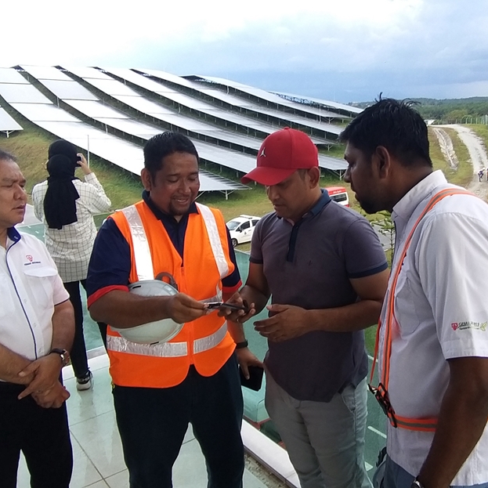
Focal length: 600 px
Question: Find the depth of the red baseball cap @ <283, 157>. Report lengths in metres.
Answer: Depth: 1.87 m.

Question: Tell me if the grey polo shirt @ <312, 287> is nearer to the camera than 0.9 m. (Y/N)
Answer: N

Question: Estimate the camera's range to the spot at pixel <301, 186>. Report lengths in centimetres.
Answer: 191 cm or so.

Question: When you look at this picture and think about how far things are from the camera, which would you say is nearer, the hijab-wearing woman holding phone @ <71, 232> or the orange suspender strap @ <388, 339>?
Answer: The orange suspender strap sits closer.

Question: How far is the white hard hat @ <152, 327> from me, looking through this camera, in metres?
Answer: The white hard hat @ <152, 327> sits about 1.79 m away.

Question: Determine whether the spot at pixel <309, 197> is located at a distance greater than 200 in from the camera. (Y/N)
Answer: N

